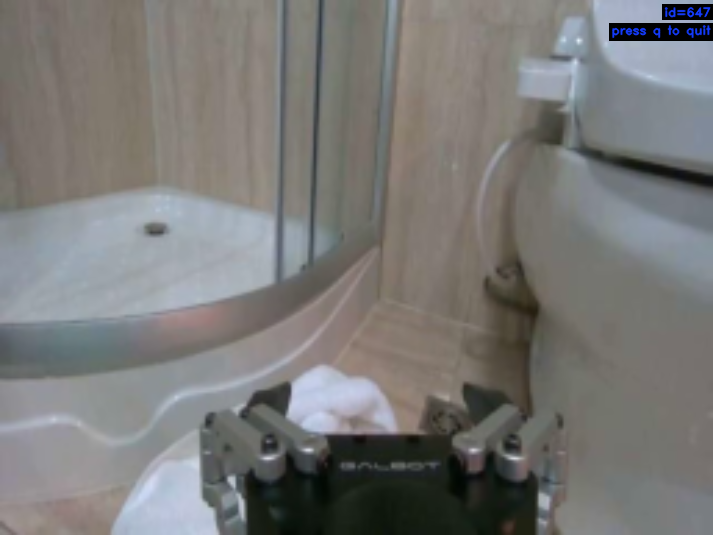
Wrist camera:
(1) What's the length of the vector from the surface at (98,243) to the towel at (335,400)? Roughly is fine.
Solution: I'd say 850 mm.
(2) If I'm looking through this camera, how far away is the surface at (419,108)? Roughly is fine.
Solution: It's about 939 mm away.
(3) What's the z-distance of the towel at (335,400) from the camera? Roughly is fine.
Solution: I'd estimate 442 mm.
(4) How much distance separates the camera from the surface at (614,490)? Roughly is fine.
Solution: That's 450 mm.
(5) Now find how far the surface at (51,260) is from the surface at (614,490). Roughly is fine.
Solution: Around 1129 mm.
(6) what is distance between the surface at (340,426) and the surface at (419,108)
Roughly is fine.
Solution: Looks like 705 mm.
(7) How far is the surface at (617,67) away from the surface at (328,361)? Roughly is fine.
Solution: That's roughly 615 mm.
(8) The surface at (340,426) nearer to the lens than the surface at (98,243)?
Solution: yes
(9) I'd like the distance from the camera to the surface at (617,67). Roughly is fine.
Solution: About 375 mm.
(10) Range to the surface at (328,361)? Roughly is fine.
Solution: It's about 787 mm away.
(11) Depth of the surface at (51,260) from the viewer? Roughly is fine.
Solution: 830 mm or so.
